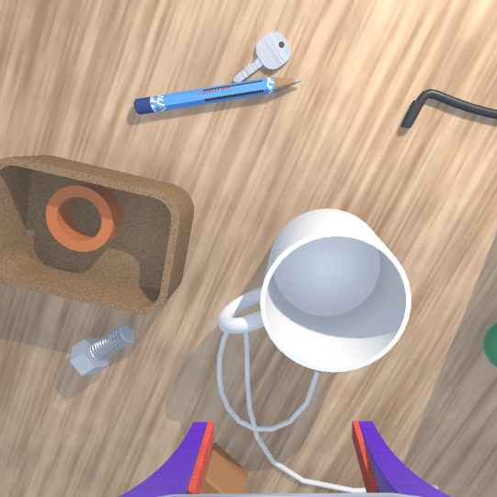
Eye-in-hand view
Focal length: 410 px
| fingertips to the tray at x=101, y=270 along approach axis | 20 centimetres. |
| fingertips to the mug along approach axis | 19 centimetres. |
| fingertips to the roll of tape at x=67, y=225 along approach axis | 19 centimetres. |
